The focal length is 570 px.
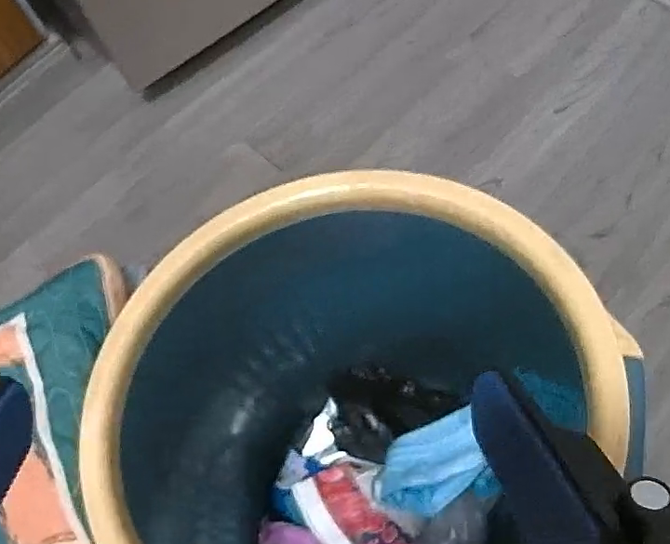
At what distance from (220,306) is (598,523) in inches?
11.05

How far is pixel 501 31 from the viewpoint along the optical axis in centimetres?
72.4

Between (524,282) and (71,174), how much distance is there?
0.70 meters

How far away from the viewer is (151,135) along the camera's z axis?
0.77m

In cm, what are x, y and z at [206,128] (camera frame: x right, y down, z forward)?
(-17.4, -19.5, 74.9)

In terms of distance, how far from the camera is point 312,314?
0.38 metres

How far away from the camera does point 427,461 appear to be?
1.203 ft

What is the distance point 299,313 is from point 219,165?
0.39 meters

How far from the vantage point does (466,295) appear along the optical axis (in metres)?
0.33

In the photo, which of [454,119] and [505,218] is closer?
[505,218]

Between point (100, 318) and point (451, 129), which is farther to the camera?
point (451, 129)

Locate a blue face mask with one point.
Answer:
(432, 464)

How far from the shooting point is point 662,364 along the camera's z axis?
473 mm

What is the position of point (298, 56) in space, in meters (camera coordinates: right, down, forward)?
(-0.048, -0.310, 0.783)

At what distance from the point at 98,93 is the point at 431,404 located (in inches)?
29.43

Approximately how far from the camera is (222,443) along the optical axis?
38.1cm

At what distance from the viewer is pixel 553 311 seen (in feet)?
0.86

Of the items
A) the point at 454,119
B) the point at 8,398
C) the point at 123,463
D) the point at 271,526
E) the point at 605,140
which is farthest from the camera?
the point at 454,119

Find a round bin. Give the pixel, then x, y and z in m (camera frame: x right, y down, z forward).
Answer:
[581,297], at (0.113, 0.013, 0.246)
